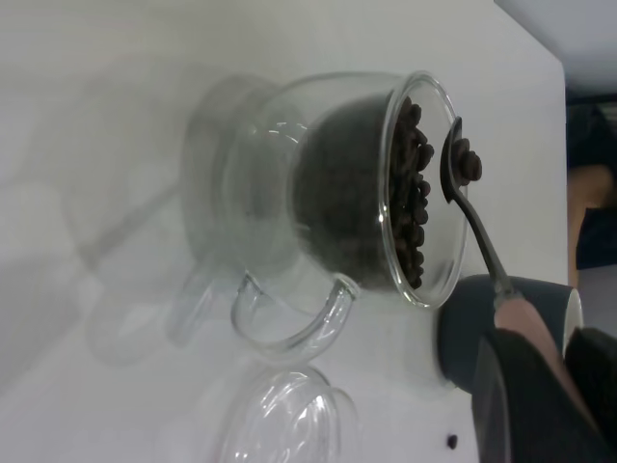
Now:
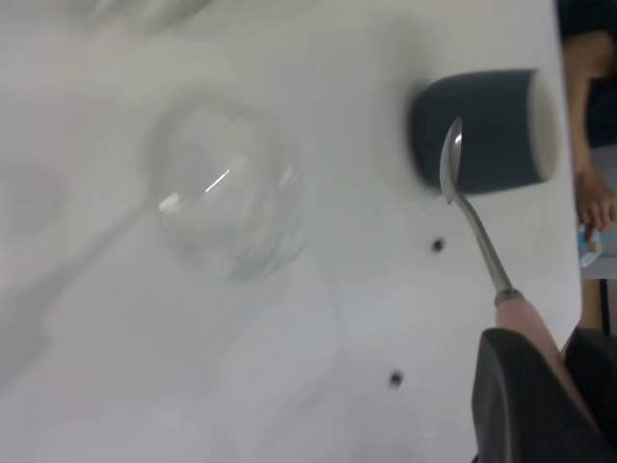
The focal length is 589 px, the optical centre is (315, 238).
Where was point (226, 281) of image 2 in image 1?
out of view
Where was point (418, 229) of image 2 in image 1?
[436, 427]
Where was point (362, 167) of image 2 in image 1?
[391, 382]
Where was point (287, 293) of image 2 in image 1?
out of view
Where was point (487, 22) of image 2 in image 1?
[507, 195]
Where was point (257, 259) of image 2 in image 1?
out of view
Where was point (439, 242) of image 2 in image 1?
[452, 439]
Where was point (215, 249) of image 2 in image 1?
out of view
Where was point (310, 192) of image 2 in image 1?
[344, 427]
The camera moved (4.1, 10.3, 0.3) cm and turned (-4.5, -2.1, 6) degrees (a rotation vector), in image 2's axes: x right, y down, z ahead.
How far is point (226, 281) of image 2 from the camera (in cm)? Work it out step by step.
In image 1: out of view, so can't triangulate
Estimated depth ~ 27.6 cm
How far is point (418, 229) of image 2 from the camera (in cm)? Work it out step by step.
In image 1: (436, 427)
Lens distortion: small
Corrected for the turn = (436, 427) rotated by (4.5, 2.1, -6) degrees = (472, 364)
Shift in y = 364 - 229 = 135 px
Pixels from centre = 364 - 238 = 126 px
Depth = (focal length * move down - pixels from centre * move ahead) / shift = (589 * 10.3 - 126 * 0.3) / 135 = (6066.7 - 37.8) / 135 = 6028.9 / 135 = 44.7 cm
